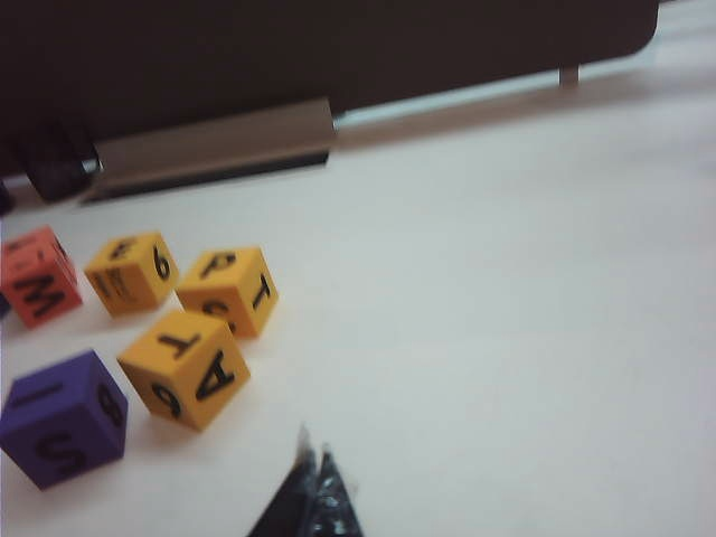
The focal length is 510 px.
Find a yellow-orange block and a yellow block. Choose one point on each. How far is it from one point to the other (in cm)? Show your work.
Yellow-orange block: pixel (132, 273), depth ≈ 43.3 cm
Yellow block: pixel (185, 366), depth ≈ 30.5 cm
Gap in the image plane ≈ 10.4 cm
Depth gap = 43.3 − 30.5 = 12.8 cm
Total distance = √(gap in the image plane² + depth gap²) = √(10.4² + 12.8²) = 16.5 cm
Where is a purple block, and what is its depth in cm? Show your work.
Pixel: (63, 422)
Edges: (42, 370), (82, 472)
Span in the image = √((82 − 42)² + (472 − 370)²) = 110 px
Physical span ≈ 6.9 cm
Distance from the camera = focal length × physical span / span in the image = 510 × 6.9 / 110 = 32.0 cm
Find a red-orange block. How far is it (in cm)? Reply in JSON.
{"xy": [40, 290], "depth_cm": 46.5}
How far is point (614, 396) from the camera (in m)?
0.28
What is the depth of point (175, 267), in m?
0.49
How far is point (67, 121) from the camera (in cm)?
77.7
